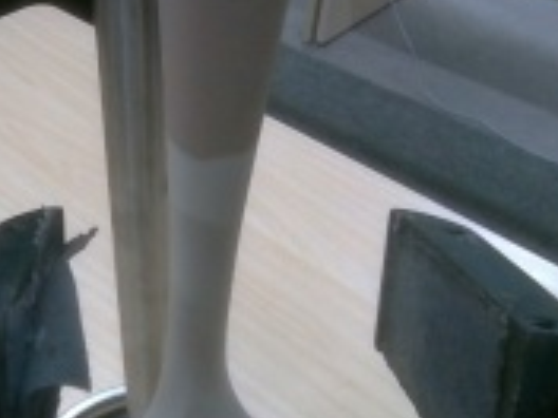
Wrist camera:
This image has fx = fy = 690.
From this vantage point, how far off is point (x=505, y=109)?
1.90 m
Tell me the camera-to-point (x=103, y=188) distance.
0.52 m
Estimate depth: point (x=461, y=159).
1.73 m
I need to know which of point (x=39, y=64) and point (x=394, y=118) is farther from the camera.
point (x=394, y=118)
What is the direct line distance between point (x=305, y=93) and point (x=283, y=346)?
1.49 m
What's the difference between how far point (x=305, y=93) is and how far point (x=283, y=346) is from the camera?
1.43 m
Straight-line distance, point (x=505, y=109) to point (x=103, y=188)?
1.57 m
